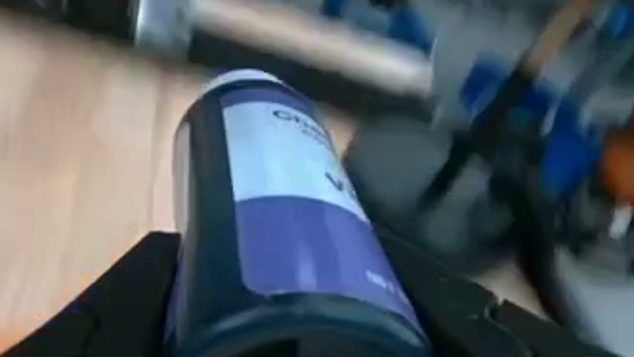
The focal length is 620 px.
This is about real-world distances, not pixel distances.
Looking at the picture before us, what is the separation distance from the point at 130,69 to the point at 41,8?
0.300 feet

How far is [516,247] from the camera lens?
51.8cm

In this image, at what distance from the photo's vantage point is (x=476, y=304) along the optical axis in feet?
0.257

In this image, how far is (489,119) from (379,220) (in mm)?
103

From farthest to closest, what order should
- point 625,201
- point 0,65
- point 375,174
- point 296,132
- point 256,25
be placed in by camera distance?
point 625,201 > point 256,25 > point 375,174 > point 0,65 > point 296,132

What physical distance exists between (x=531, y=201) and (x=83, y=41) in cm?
37.9

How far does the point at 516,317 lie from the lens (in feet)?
0.249

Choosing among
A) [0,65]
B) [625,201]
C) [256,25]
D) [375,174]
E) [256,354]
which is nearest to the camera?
[256,354]

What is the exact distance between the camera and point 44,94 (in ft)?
1.361

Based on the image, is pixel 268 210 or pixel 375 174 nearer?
pixel 268 210

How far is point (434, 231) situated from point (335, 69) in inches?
8.40

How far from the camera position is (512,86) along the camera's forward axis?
0.436m

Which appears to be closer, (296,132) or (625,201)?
(296,132)

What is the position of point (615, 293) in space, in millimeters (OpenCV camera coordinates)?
(953, 367, 2231)

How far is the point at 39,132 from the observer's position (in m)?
0.384

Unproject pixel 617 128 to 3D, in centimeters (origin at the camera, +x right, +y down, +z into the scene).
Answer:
(116.8, -20.5, 267.0)

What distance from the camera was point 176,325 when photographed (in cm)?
6.7

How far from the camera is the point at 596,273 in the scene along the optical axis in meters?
2.275

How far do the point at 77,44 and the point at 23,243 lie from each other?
0.223 m

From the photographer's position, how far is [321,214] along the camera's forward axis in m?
0.078

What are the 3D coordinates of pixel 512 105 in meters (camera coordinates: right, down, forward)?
(0.129, -0.050, 0.444)

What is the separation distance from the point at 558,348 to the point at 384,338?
18mm
